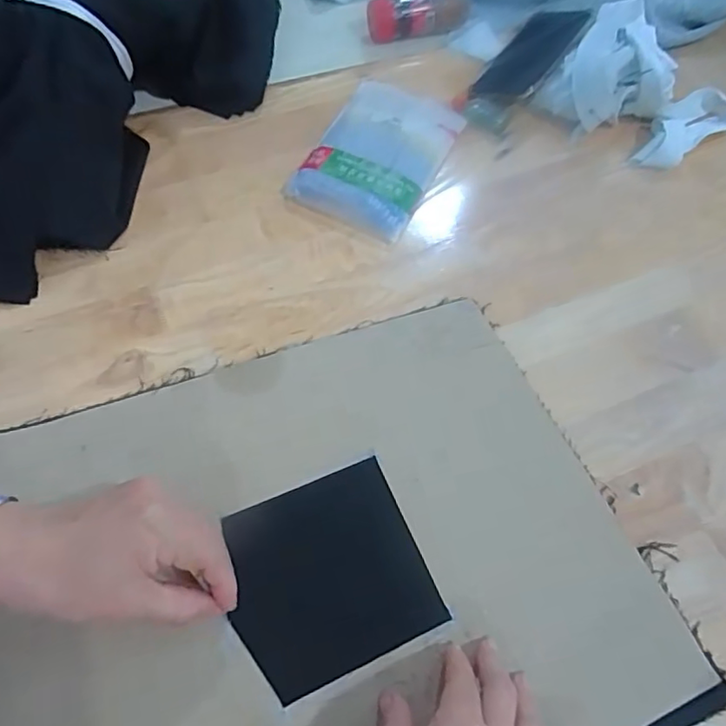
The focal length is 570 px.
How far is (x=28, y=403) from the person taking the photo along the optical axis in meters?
0.415

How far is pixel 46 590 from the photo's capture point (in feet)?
0.912

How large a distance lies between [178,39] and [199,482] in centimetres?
39.8

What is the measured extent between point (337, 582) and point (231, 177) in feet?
1.189

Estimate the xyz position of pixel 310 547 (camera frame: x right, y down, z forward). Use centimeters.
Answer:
(-3.4, 12.1, 37.3)

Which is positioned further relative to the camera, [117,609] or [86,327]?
[86,327]

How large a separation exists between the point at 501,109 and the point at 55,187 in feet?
1.354

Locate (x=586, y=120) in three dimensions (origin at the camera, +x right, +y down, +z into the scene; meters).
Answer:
(0.222, -0.241, 0.562)

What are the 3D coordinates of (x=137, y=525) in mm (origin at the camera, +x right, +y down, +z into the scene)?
(-112, 81, 285)

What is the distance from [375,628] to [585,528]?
0.155 metres

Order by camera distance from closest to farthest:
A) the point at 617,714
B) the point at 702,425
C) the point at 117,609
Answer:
the point at 117,609 < the point at 617,714 < the point at 702,425

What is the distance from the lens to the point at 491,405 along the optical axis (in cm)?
42.4

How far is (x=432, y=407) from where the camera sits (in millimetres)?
417

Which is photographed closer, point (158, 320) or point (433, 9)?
point (158, 320)

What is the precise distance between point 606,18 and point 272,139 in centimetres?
36.0

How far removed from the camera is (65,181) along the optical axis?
0.449m

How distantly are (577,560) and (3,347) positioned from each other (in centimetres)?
44.2

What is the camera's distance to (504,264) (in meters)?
0.487

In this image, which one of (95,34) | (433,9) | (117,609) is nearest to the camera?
(117,609)

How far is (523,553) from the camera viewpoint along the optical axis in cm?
37.3

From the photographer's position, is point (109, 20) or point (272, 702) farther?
point (109, 20)

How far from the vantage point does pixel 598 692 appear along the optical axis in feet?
1.090

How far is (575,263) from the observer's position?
19.30 inches
